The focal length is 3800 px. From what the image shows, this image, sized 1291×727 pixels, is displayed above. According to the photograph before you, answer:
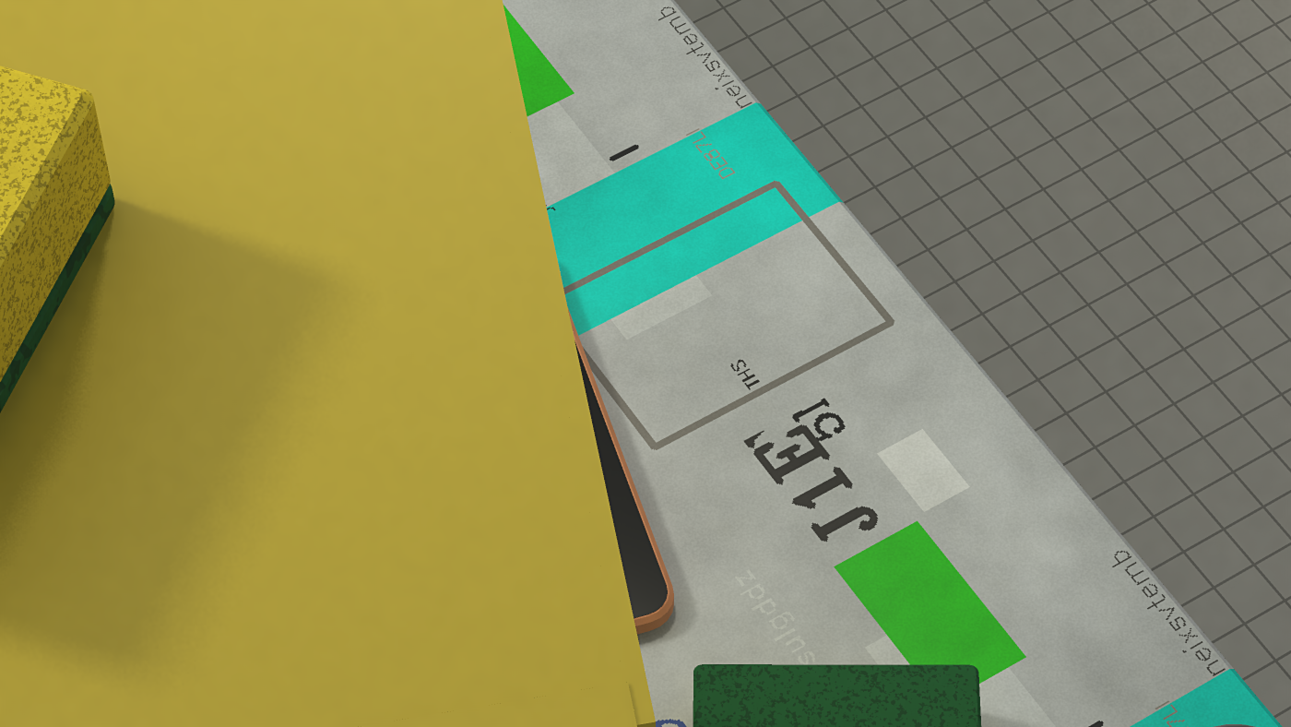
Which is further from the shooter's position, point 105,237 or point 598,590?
point 105,237

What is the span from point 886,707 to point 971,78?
1.301m

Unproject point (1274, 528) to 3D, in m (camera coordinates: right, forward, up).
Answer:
(0.365, 2.204, -0.096)

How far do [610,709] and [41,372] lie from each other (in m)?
0.133

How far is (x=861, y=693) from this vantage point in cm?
114.2

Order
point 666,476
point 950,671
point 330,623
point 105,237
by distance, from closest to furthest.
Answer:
point 330,623 < point 105,237 < point 950,671 < point 666,476

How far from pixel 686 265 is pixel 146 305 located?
0.543 metres

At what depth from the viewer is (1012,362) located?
2275 millimetres

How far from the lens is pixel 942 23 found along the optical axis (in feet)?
7.969

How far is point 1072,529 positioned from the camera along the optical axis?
1.207 meters

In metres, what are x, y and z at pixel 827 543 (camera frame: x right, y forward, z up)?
(0.058, 1.205, -0.057)

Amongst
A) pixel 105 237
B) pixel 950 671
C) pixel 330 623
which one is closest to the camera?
pixel 330 623

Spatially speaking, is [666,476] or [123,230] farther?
[666,476]

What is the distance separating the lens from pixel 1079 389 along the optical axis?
2.262 meters

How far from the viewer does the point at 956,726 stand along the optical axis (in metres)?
1.135

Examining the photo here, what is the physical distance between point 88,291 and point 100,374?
20 mm

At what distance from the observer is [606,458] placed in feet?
3.987

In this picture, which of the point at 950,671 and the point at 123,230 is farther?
the point at 950,671

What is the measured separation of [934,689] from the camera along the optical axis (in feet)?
3.749

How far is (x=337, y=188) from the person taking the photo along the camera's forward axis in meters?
0.755

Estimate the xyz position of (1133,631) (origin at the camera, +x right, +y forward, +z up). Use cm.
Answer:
(15.2, 118.5, -8.4)

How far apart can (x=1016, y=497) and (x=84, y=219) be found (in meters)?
0.533

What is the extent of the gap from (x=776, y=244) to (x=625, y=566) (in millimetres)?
142
